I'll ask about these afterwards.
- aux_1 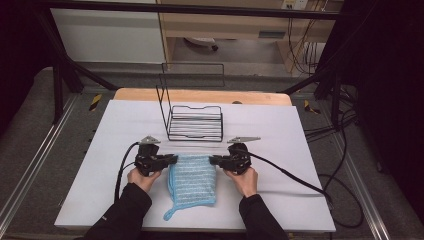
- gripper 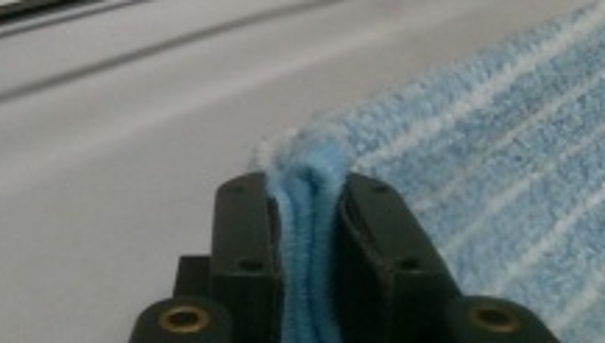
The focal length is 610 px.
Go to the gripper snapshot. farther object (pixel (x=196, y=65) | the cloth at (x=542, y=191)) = pixel (x=196, y=65)
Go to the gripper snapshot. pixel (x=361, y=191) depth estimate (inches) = 3.8
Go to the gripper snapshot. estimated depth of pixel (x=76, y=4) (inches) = 7.1
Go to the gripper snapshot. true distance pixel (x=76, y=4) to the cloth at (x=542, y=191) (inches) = 5.5
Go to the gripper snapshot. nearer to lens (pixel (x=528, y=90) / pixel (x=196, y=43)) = pixel (x=528, y=90)
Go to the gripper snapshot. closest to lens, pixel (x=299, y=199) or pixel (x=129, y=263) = pixel (x=299, y=199)
